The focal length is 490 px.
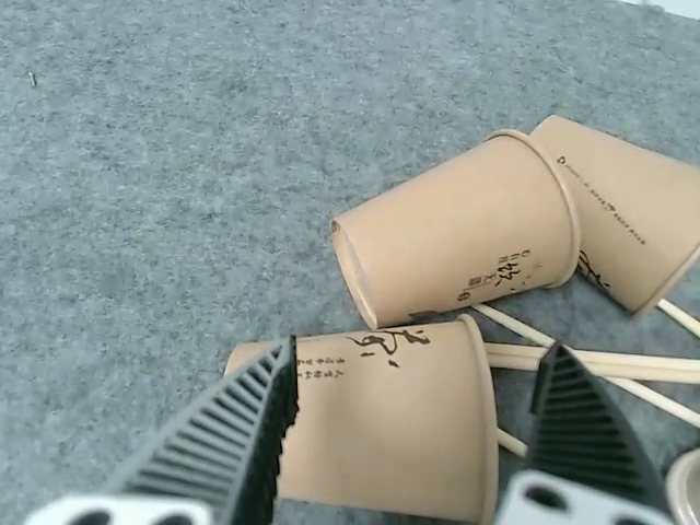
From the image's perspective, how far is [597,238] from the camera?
0.210 meters

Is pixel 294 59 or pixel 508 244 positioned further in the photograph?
pixel 294 59

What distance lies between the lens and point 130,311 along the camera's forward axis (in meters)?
0.216

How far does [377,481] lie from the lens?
0.476 ft

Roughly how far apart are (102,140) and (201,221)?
0.074 m

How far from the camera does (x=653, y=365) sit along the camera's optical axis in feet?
0.725

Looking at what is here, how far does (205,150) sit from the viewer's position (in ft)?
0.860

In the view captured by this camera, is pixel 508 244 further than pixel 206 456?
Yes

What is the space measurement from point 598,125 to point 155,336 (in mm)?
273

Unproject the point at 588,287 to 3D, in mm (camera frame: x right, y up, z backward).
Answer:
(118, -12, -243)

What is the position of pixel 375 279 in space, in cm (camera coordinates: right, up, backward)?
(1.0, -0.6, -18.2)

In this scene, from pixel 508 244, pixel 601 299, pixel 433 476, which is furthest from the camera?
pixel 601 299

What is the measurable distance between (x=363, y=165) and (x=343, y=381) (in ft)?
0.480

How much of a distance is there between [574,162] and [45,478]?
245 millimetres

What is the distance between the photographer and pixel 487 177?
0.192 meters

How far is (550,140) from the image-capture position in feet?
0.729

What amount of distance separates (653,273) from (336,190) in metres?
0.147

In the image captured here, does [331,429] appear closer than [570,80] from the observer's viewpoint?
Yes

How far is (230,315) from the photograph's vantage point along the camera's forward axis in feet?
0.719

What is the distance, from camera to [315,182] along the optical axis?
259 mm

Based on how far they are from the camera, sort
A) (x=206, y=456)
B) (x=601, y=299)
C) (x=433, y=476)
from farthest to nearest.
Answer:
(x=601, y=299), (x=433, y=476), (x=206, y=456)

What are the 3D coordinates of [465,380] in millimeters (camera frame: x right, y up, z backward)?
(35, -35, -148)

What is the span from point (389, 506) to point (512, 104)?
242 mm
